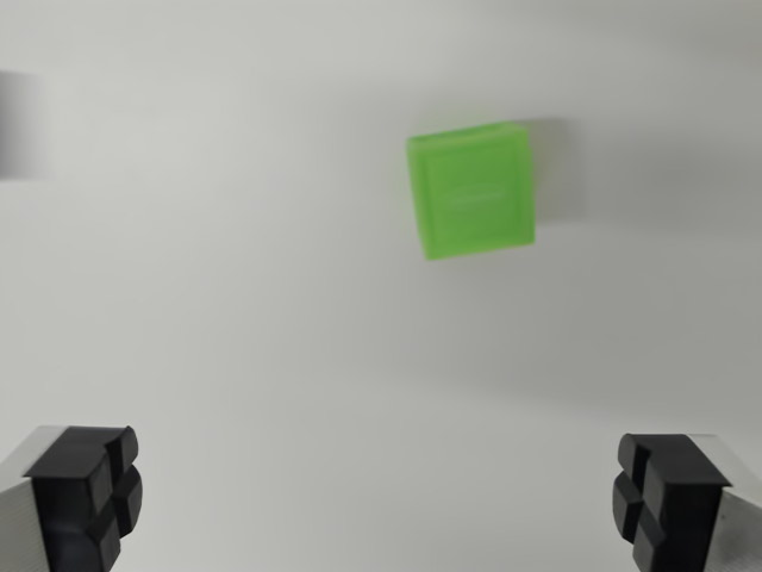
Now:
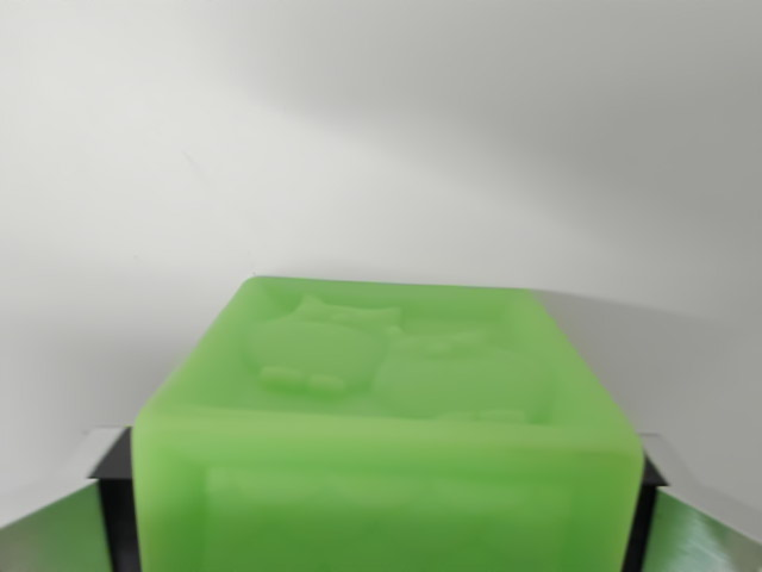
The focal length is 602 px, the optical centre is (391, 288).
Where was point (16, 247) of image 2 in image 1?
[331, 142]
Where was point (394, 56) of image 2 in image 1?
[443, 52]
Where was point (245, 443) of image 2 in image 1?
[431, 157]
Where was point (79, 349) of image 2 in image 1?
[355, 175]
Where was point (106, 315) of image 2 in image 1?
[362, 160]
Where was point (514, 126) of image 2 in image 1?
[485, 66]
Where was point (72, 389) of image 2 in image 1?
[353, 190]
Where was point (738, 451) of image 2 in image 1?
[589, 164]
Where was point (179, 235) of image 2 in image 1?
[383, 126]
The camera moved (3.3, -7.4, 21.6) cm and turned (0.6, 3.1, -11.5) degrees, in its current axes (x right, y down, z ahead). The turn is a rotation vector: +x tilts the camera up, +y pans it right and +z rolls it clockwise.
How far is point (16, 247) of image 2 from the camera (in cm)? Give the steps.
Same point in image 1: (331, 142)
Lens distortion: small
With the camera's turn undone = (331, 142) rotated by (-0.6, -3.1, 11.5) degrees = (328, 136)
Parallax in x = 328 - 16 = 312 px
Pixels from centre = 328 - 391 = -63 px
Depth = (focal length * move right - pixels from centre * move ahead) / parallax = (602 * 3.3 - (-63) * 21.6) / 312 = (1986.6 - (-1360.8)) / 312 = 3347.4 / 312 = 10.7 cm
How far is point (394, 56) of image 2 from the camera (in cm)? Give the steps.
Same point in image 1: (443, 52)
Lens distortion: small
With the camera's turn undone = (443, 52) rotated by (-0.6, -3.1, 11.5) degrees = (455, 72)
Parallax in x = 455 - 394 = 61 px
Pixels from centre = 455 - 391 = 64 px
Depth = (focal length * move right - pixels from centre * move ahead) / parallax = (602 * 3.3 - 64 * 21.6) / 61 = (1986.6 - 1382.4) / 61 = 604.2 / 61 = 9.9 cm
